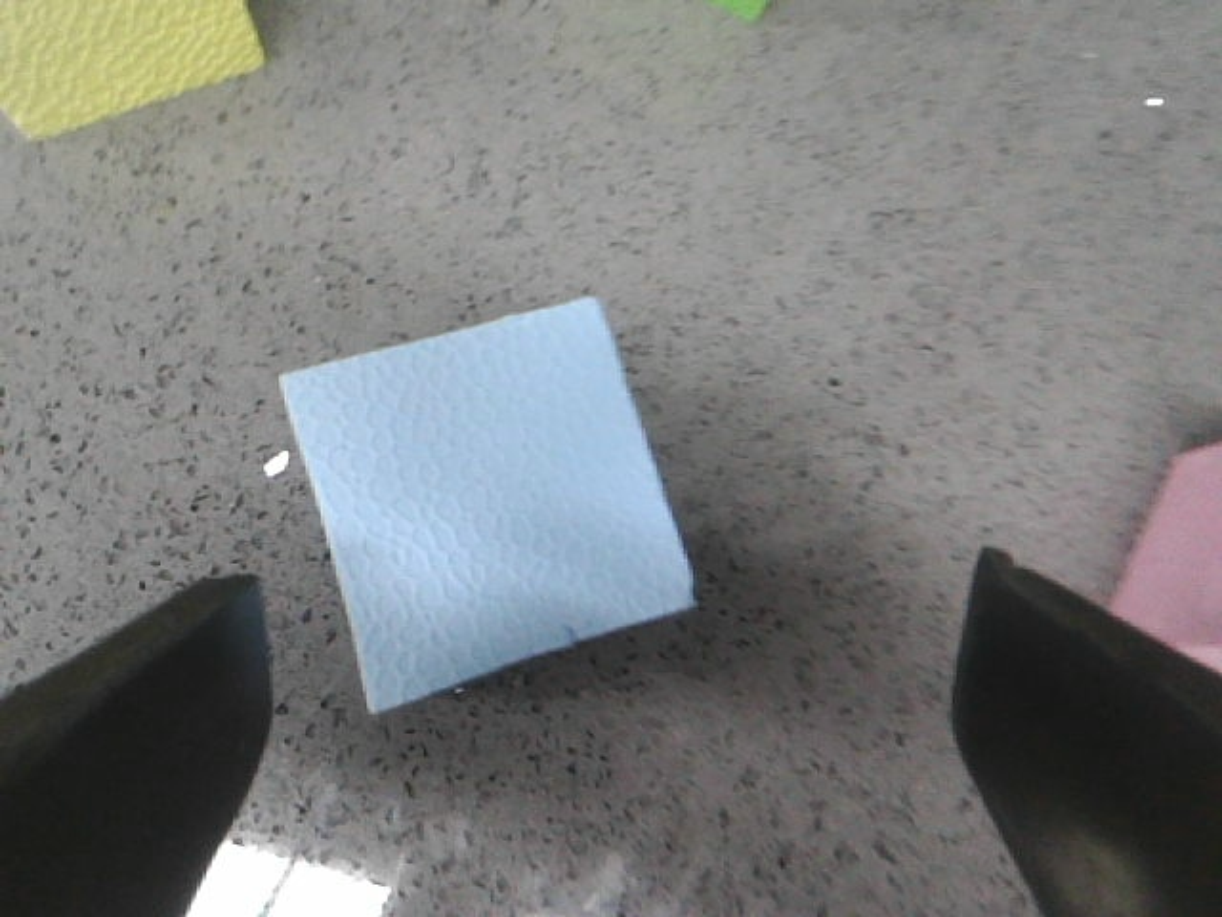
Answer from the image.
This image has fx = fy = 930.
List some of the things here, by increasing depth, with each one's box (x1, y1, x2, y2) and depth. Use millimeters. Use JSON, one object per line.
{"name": "light blue block", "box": [281, 298, 693, 713], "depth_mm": 163}
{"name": "yellow block", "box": [0, 0, 263, 138], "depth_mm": 212}
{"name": "pink block", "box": [1111, 445, 1222, 672], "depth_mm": 222}

